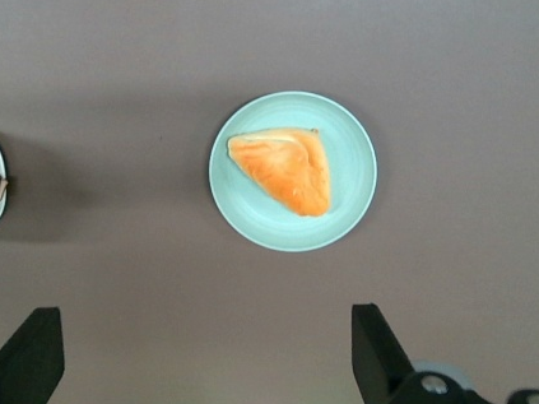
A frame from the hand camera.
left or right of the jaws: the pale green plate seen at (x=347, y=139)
Right.
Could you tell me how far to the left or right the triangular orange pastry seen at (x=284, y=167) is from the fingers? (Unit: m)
Right by 0.056 m.
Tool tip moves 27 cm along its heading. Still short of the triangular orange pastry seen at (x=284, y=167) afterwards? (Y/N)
Y.
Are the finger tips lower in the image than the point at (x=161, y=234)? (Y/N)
Y.
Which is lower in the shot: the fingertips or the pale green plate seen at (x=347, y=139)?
The fingertips.
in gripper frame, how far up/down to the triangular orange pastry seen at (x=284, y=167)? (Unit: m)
Down by 0.039 m.
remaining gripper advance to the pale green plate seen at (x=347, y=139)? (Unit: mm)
Approx. 429 mm.
